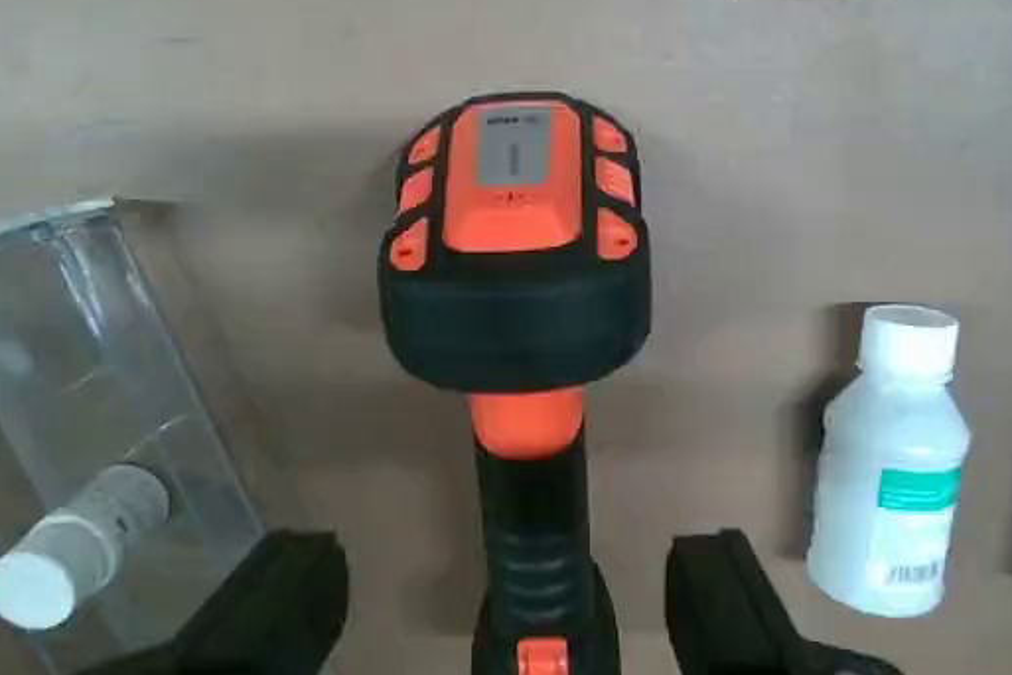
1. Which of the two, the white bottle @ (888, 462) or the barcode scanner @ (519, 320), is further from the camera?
white bottle
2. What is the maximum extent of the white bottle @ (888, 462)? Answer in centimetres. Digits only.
10.4
